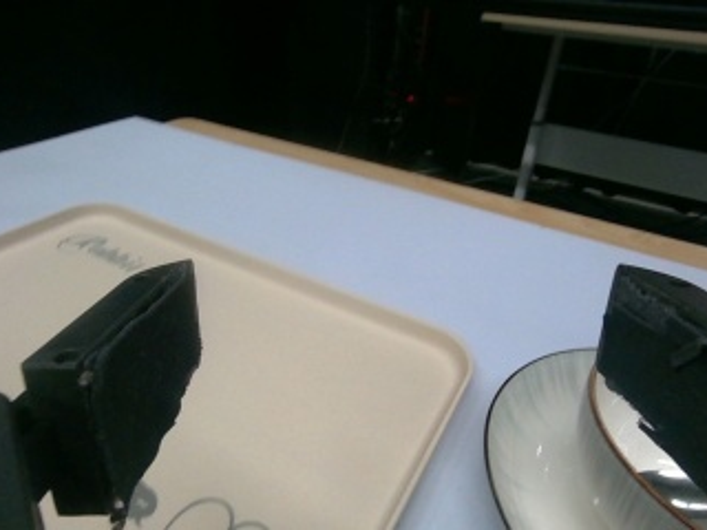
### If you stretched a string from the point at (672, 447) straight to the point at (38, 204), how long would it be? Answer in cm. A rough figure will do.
53

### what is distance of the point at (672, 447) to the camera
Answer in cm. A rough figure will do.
7

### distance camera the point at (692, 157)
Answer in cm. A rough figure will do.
149

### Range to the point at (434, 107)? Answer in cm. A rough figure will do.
211

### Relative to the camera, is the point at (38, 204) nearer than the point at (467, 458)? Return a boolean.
False

